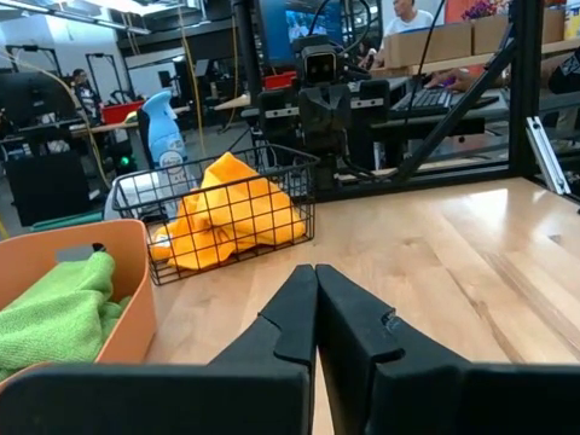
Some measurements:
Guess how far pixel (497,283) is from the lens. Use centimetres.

42.7 centimetres

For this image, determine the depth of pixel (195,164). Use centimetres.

69.8 centimetres

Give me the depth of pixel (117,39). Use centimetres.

513.5 centimetres

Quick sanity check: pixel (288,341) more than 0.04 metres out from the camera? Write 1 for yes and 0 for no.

1

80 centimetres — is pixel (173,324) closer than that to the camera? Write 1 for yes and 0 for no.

1

